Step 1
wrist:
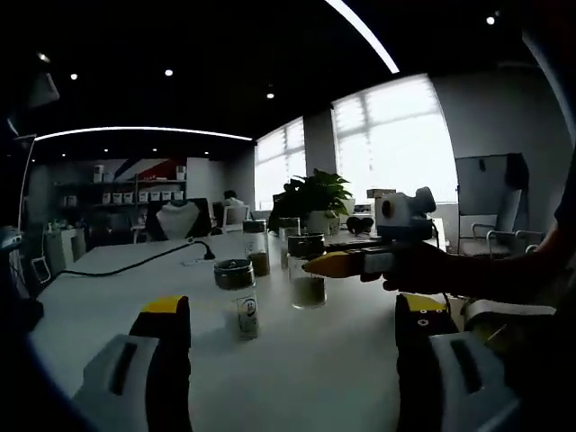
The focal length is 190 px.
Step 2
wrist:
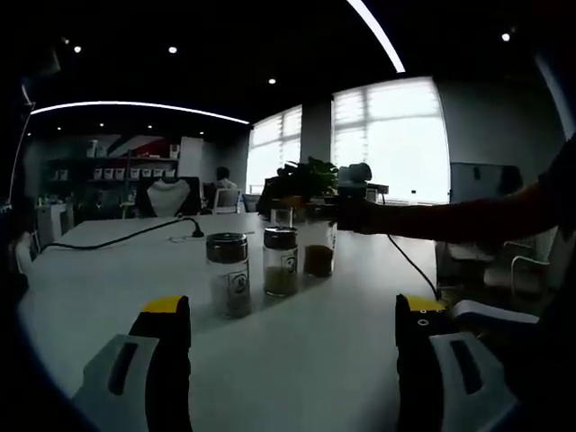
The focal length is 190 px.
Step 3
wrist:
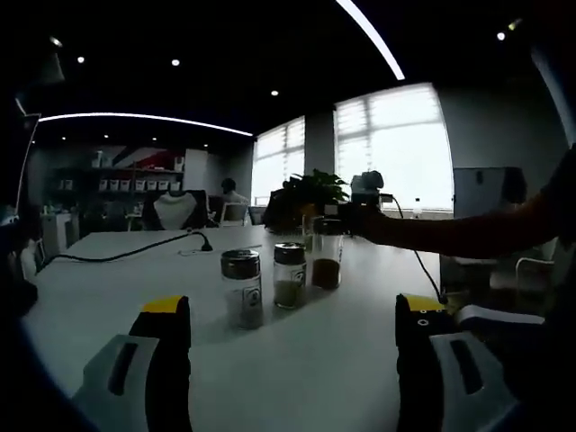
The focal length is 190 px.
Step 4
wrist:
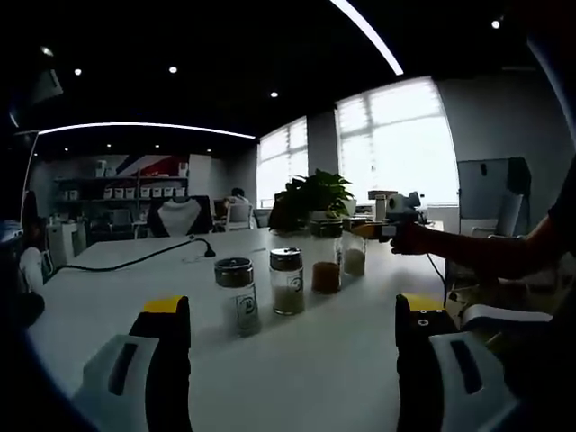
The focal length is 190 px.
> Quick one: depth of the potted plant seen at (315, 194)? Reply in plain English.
The distance between the lens and the potted plant seen at (315, 194) is 102 cm.
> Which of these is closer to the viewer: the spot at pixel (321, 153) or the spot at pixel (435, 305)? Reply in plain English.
In this photo, of the spot at pixel (321, 153) and the spot at pixel (435, 305), the one closer to the camera is the spot at pixel (435, 305).
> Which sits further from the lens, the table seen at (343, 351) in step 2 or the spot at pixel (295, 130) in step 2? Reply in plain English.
As for the spot at pixel (295, 130) in step 2 and the table seen at (343, 351) in step 2, the farther away is the spot at pixel (295, 130) in step 2.
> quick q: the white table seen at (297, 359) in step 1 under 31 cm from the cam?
Yes
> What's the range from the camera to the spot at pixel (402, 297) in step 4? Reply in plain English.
The range from the camera to the spot at pixel (402, 297) in step 4 is 9 cm.
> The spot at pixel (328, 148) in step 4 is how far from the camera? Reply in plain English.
Looking through the camera, the spot at pixel (328, 148) in step 4 is about 287 cm away.
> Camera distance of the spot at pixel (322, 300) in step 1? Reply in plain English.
The photo places the spot at pixel (322, 300) in step 1 at a depth of 20 cm.
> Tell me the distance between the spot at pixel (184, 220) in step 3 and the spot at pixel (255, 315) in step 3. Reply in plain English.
A straight line from the spot at pixel (184, 220) in step 3 to the spot at pixel (255, 315) in step 3 would be 109 cm long.
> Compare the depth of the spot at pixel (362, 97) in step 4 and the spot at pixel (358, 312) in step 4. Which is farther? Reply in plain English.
Of the spot at pixel (362, 97) in step 4 and the spot at pixel (358, 312) in step 4, the more remote from the camera is the spot at pixel (362, 97) in step 4.
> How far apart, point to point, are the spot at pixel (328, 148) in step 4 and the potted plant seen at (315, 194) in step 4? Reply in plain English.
The direct distance between the spot at pixel (328, 148) in step 4 and the potted plant seen at (315, 194) in step 4 works out to 213 cm.
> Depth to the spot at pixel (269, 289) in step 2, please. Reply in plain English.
The camera is separated from the spot at pixel (269, 289) in step 2 by 24 cm.
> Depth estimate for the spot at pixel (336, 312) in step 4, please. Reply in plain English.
The spot at pixel (336, 312) in step 4 is at a depth of 24 cm.
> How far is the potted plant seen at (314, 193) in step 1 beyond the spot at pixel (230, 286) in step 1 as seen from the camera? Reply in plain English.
The additional distance from the camera to the potted plant seen at (314, 193) in step 1, beyond the spot at pixel (230, 286) in step 1, is 86 cm.
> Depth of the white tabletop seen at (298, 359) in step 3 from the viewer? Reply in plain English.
The estimated depth of the white tabletop seen at (298, 359) in step 3 from the camera is 14 cm.
